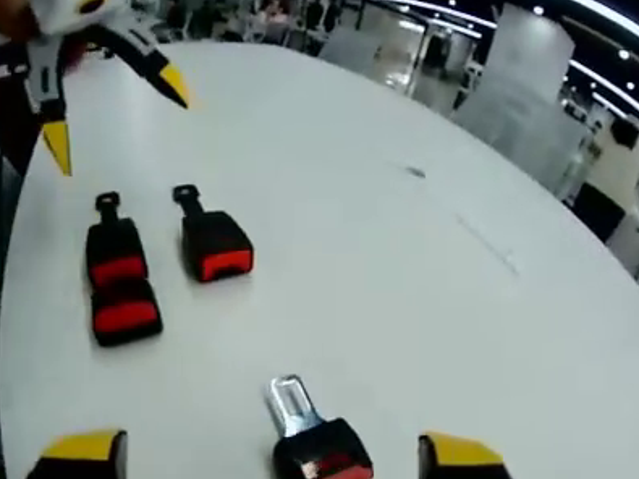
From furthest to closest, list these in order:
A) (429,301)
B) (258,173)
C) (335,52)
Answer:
(335,52) > (258,173) > (429,301)

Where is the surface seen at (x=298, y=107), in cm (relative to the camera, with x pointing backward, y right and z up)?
(-75.9, -3.9, 30.8)

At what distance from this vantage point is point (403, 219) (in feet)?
1.468

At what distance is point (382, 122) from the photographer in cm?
83.2

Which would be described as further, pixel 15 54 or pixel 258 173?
pixel 258 173

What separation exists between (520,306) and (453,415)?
21.0cm

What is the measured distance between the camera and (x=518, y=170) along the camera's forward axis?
3.061ft

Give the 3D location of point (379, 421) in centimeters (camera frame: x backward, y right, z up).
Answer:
(-21.7, 4.7, -12.6)

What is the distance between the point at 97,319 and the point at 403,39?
5.644m

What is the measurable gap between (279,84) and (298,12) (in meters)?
4.960

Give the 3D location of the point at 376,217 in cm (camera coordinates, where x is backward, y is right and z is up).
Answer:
(-43.1, 7.2, 2.8)

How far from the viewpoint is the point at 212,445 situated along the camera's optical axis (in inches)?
6.81

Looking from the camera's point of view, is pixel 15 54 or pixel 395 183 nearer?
pixel 15 54

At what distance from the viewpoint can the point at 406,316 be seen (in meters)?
0.307

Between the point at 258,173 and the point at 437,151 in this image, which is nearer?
the point at 258,173

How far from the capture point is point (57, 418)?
0.487 feet

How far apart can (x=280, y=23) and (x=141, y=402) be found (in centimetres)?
565.6

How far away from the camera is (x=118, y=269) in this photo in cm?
23.0

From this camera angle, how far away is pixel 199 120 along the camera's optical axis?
0.578m

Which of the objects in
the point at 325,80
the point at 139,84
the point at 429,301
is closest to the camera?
the point at 429,301

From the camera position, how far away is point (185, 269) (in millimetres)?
283

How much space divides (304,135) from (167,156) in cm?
25.9

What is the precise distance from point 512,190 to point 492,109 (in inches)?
80.87
